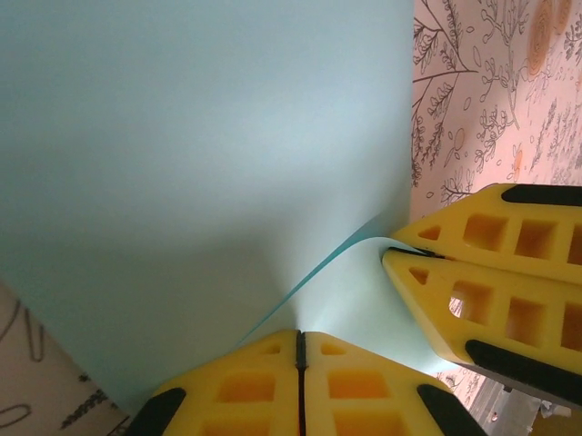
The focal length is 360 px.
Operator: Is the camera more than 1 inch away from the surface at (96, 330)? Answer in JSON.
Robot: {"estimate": true}
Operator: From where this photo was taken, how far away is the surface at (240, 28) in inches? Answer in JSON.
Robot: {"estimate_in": 2.5}
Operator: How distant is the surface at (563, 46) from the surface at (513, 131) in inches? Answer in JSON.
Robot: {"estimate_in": 3.3}
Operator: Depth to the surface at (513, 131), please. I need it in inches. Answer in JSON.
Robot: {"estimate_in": 7.4}
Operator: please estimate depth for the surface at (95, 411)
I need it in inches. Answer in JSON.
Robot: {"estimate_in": 2.4}
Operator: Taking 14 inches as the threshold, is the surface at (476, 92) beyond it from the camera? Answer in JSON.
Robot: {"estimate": false}
